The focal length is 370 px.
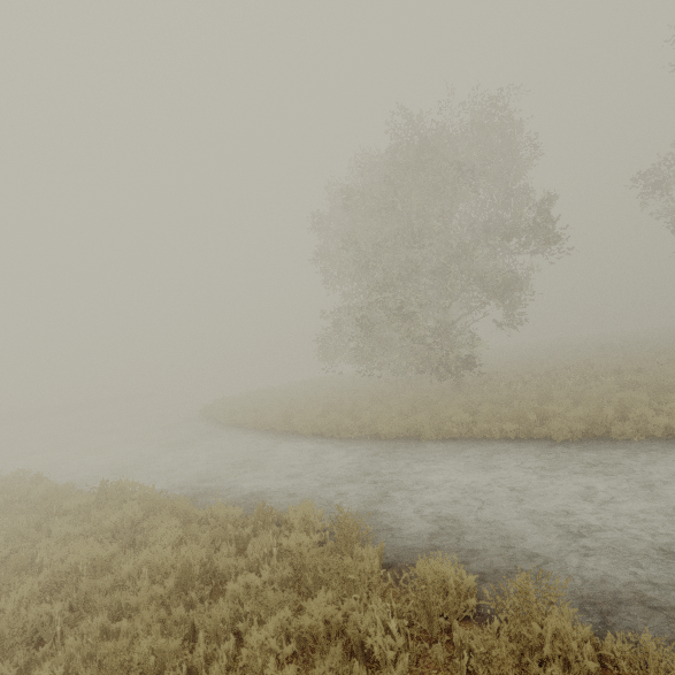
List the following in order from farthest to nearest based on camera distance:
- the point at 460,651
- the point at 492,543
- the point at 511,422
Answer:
the point at 511,422 → the point at 492,543 → the point at 460,651

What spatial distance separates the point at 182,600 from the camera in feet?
16.4

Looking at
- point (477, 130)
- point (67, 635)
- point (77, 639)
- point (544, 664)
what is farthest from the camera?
point (477, 130)

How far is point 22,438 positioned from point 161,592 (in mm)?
34223

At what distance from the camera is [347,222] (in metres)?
24.2

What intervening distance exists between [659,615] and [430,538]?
9.68 ft

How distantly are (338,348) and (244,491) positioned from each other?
58.7 ft

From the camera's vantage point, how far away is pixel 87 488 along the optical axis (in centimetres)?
1211

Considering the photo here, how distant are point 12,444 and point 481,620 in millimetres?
34651

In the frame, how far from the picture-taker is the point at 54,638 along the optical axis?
4950mm

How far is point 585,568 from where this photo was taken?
15.7ft

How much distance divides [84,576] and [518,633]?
5.99 metres

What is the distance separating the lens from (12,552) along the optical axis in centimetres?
743

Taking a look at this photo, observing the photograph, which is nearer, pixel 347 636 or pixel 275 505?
pixel 347 636

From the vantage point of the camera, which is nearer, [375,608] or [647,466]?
[375,608]

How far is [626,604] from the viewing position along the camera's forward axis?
4067mm

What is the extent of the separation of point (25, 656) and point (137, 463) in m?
10.9

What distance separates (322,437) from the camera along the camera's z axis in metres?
14.2

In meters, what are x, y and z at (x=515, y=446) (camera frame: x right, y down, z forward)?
(4.93, 3.02, 9.95)

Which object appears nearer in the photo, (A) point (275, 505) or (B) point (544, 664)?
(B) point (544, 664)

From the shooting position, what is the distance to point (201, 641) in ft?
13.0
